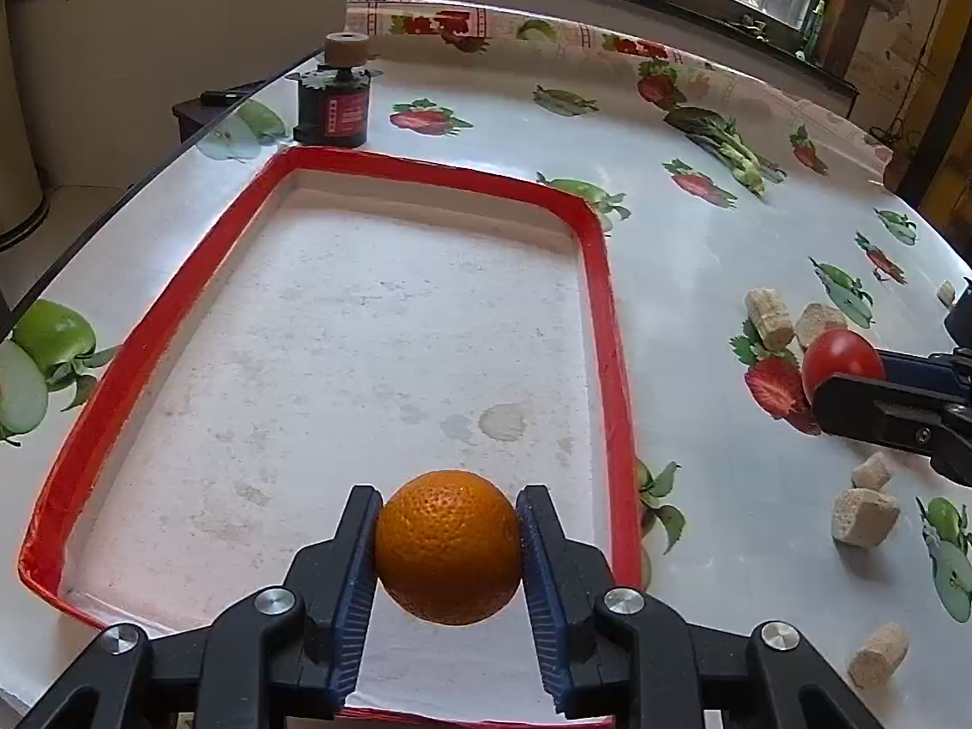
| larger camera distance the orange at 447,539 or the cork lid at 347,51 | the cork lid |
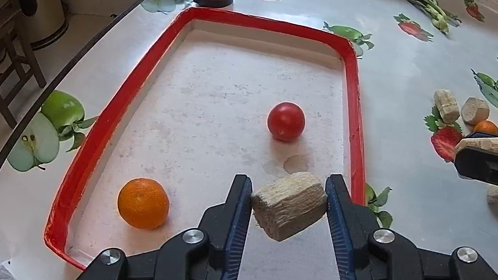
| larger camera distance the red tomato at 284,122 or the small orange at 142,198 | the red tomato |
